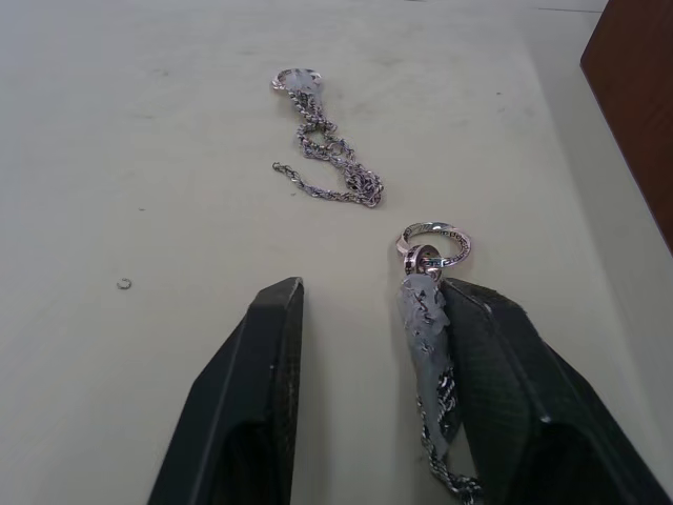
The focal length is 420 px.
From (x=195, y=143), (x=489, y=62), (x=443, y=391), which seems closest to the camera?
(x=443, y=391)

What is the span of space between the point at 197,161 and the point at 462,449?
11.5 centimetres

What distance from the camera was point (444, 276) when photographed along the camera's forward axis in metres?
0.108

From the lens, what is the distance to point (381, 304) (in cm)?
10.4

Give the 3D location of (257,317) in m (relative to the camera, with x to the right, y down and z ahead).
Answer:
(-0.014, 0.012, 0.073)

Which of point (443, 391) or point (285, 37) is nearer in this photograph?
point (443, 391)

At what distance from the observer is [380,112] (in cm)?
15.7

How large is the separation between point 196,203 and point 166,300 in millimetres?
35

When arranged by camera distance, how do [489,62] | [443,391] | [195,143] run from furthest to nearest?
[489,62], [195,143], [443,391]

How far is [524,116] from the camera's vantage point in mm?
154

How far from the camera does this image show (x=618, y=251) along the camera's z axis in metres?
0.114

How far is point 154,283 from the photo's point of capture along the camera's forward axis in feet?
0.354

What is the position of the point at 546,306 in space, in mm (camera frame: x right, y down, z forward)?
(52, 14, 103)

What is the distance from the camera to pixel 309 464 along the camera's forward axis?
0.080 m

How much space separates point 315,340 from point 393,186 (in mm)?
58

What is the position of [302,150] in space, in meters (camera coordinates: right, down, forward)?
(-0.012, -0.034, 0.142)

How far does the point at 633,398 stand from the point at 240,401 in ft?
0.274

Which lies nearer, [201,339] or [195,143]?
[201,339]

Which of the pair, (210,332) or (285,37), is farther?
(285,37)

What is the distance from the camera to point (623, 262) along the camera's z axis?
0.366 feet

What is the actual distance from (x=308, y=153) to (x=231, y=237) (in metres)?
0.042

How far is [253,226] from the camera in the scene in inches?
4.75

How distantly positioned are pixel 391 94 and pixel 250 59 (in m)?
0.066
